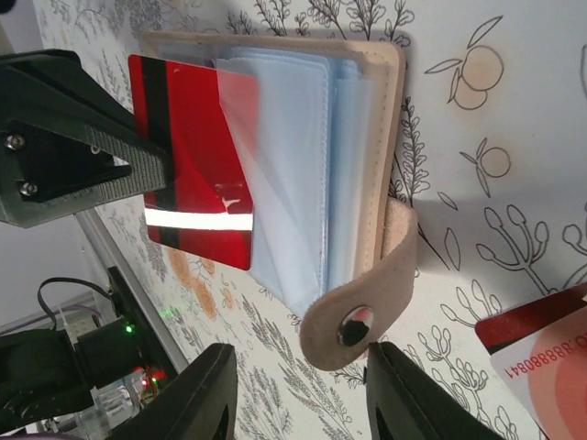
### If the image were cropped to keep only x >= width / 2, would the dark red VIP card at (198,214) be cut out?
yes

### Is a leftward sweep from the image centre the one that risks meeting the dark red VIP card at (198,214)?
yes

